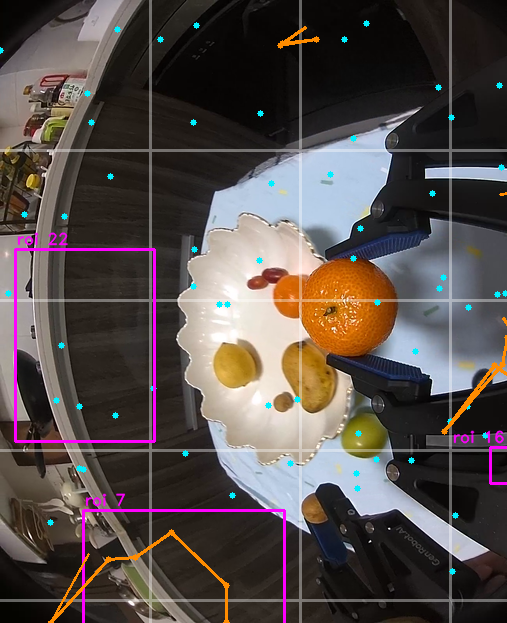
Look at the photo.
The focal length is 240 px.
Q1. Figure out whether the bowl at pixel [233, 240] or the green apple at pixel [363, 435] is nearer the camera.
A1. The green apple

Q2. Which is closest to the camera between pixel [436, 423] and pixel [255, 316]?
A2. Pixel [436, 423]

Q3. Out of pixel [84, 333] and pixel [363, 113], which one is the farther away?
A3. Pixel [363, 113]

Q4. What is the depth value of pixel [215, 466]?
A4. 28.9 in

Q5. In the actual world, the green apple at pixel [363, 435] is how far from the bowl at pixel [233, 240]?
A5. 10.0 in

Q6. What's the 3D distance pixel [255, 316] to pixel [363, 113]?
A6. 26.9 in

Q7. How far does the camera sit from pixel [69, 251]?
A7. 15.0 in

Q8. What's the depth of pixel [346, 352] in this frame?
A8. 3.9 in

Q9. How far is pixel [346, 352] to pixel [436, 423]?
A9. 2.2 in

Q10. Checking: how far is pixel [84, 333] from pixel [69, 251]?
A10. 7.4 in

